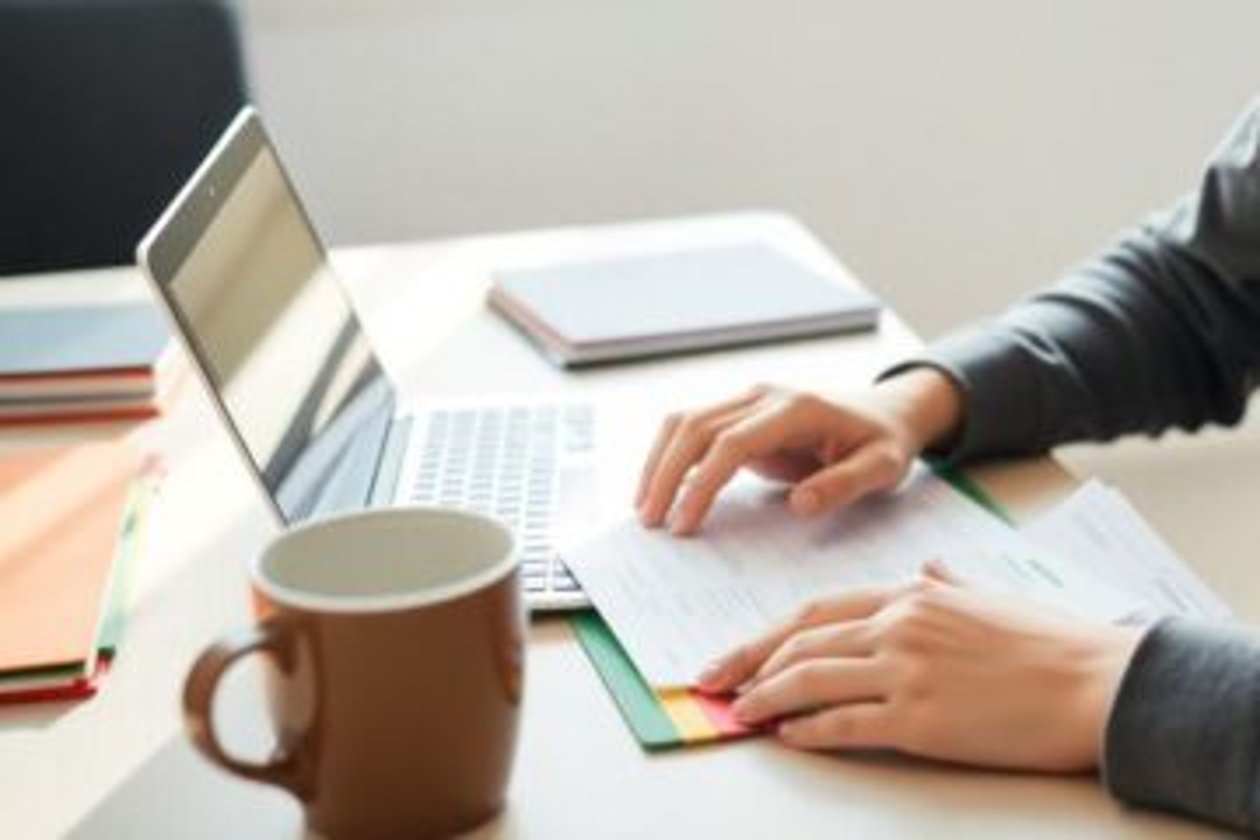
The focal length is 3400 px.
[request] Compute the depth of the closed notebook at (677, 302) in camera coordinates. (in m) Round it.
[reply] The camera is 1.88 meters from the closed notebook at (677, 302).
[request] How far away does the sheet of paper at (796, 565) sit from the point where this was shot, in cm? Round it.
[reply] It's about 155 centimeters away.
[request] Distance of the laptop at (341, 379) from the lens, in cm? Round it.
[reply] Depth: 168 centimeters.
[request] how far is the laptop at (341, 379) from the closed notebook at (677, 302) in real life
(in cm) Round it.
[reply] Straight line: 26 centimeters.
